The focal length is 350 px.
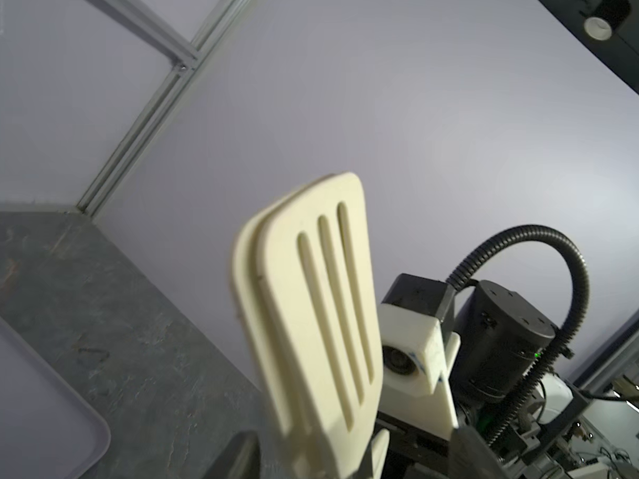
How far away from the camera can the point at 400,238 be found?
29.01 inches

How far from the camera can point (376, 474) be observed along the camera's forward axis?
15.6cm

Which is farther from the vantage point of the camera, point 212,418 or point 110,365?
point 212,418

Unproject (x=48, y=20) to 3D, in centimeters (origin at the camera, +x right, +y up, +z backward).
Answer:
(-38.1, 28.9, -54.2)

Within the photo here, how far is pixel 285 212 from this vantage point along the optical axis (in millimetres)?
78

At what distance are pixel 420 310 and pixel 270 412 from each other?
0.088 metres

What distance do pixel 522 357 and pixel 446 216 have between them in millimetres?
534

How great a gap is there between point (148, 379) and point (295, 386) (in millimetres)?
579

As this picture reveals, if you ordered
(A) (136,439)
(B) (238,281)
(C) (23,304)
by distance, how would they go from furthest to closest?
1. (C) (23,304)
2. (A) (136,439)
3. (B) (238,281)

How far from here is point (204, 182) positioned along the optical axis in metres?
0.811

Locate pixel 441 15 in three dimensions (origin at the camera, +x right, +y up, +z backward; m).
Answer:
(0.251, 0.424, -0.711)

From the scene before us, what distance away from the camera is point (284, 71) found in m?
0.775

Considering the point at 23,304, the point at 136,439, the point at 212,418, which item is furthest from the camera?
the point at 212,418

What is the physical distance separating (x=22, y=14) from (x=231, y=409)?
625 mm

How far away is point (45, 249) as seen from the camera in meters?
0.634

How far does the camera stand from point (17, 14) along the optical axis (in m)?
0.508

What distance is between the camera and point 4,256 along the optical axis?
0.568 metres

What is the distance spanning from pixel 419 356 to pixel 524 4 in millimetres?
810

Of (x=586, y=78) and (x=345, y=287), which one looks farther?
(x=586, y=78)

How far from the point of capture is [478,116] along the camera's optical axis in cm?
70.2

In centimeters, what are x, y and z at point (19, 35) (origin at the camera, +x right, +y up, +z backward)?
(-40.8, 26.0, -52.7)

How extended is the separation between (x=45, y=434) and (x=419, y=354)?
46.4 cm

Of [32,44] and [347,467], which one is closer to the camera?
[347,467]
